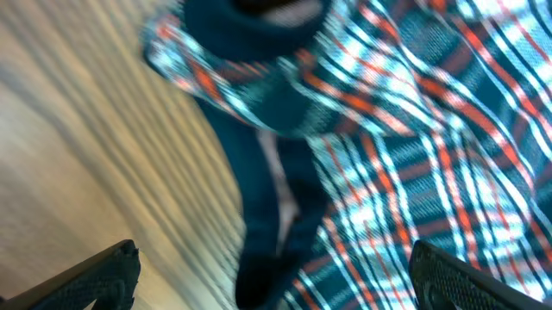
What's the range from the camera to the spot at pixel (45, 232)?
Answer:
7.0 in.
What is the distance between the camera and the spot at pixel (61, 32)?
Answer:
5.4 in.
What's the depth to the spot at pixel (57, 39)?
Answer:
5.4 in.
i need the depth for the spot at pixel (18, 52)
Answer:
5.5 in.
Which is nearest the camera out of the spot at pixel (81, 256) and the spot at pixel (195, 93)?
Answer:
The spot at pixel (195, 93).
